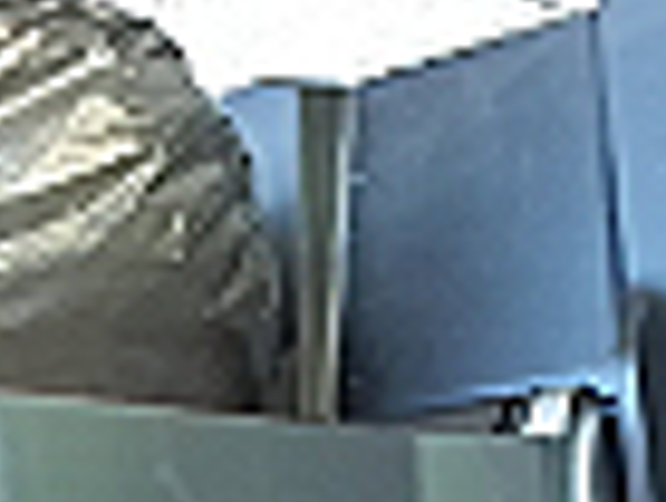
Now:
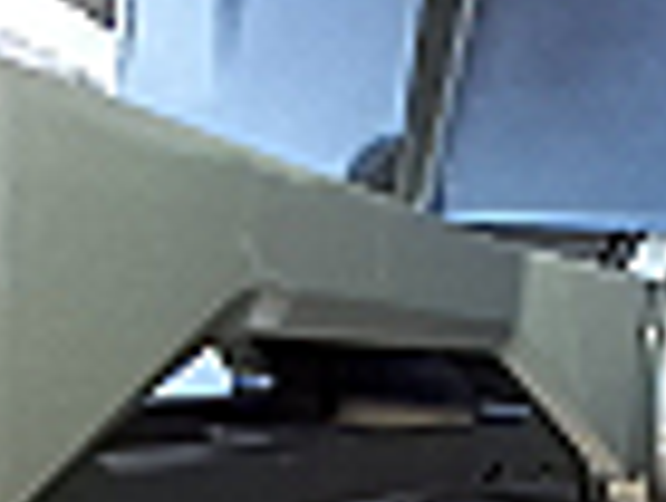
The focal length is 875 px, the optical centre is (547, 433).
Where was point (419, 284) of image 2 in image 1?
[314, 495]
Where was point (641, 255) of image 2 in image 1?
[535, 416]
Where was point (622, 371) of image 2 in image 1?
out of view
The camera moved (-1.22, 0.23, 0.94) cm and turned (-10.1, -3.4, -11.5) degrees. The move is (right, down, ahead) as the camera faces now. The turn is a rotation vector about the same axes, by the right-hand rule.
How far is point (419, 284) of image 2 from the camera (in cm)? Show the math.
In image 1: (314, 495)
Lens distortion: small
Without the rotation = (314, 495) rotated by (10.1, 3.4, 11.5) degrees = (375, 299)
Parallax in x = 375 - 419 = -44 px
Pixels from centre = 375 - 547 = -172 px
Depth = (focal length · move right - pixels from centre · move ahead) / parallax = (875 · (-1.22) - (-172) · 0.94) / (-44) = (-1067.5 - (-161.68)) / (-44) = -905.82 / (-44) = 20.6 cm
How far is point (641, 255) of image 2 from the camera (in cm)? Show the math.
In image 1: (535, 416)
Lens distortion: small
Without the rotation = (535, 416) rotated by (10.1, 3.4, 11.5) degrees = (606, 264)
Parallax in x = 606 - 641 = -35 px
Pixels from centre = 606 - 547 = 59 px
Depth = (focal length · move right - pixels from centre · move ahead) / parallax = (875 · (-1.22) - 59 · 0.94) / (-35) = (-1067.5 - 55.46) / (-35) = -1122.96 / (-35) = 32.1 cm
